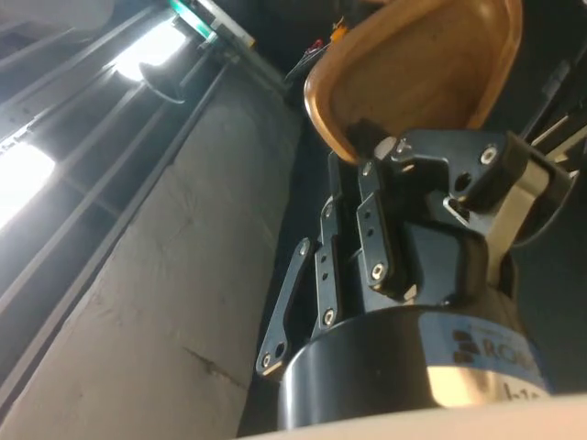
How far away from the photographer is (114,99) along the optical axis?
2.862 meters

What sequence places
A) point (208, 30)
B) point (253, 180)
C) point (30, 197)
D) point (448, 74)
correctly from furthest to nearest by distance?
point (208, 30)
point (253, 180)
point (30, 197)
point (448, 74)

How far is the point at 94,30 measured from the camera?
301.0cm

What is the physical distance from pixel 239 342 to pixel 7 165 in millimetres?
1132

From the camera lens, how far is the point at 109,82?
9.581ft

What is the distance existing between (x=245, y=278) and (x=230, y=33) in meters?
2.052

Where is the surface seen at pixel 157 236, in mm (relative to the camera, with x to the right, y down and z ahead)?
(-593, 31, 2399)

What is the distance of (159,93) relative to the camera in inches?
120.81

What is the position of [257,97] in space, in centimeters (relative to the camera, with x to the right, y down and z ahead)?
(-27.1, -94.0, 396.5)

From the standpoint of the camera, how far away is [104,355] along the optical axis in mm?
1865

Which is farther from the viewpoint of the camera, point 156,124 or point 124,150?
point 156,124

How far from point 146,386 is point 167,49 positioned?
229.9 cm

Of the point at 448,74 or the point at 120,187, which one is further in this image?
the point at 120,187

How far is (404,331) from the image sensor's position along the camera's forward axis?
116mm

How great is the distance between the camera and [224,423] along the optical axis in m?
2.039

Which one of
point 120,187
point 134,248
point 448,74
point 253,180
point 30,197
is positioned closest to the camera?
point 448,74

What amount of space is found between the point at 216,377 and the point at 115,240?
0.675 meters

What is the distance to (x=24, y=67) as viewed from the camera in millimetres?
2503

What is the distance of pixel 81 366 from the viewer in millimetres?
1787

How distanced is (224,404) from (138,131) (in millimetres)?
1456

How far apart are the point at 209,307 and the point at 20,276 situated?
75.3cm

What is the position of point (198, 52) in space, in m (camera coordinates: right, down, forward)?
(-0.652, -1.194, 3.776)

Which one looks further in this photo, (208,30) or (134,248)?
(208,30)
